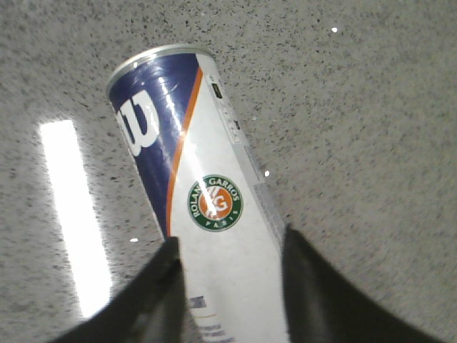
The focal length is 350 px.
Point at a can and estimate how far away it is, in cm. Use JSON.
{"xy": [203, 181], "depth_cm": 17.0}
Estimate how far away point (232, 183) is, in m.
0.173
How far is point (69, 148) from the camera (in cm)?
24.7
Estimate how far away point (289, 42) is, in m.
0.304
